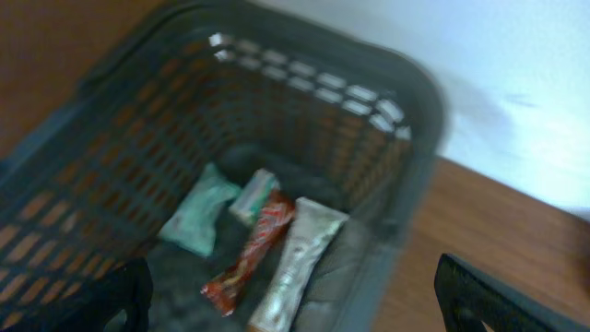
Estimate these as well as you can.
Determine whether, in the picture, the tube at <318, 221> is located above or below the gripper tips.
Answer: above
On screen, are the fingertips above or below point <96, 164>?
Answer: below
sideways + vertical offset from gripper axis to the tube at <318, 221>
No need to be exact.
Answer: right by 32 mm; down by 187 mm
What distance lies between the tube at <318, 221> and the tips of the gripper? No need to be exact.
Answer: roughly 338 mm
